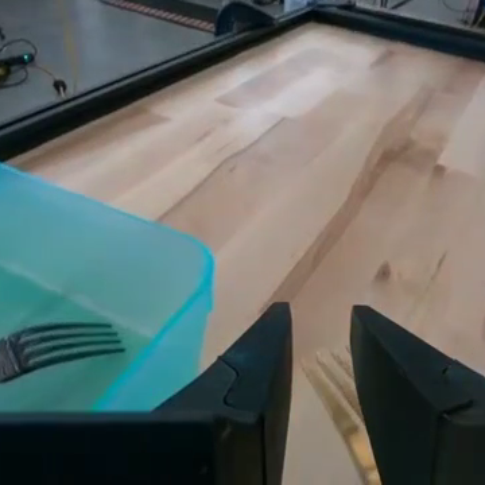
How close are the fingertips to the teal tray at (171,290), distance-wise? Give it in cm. My estimate: 9.7 cm.
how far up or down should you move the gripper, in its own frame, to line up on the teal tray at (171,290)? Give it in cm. You'd move 2.6 cm down.
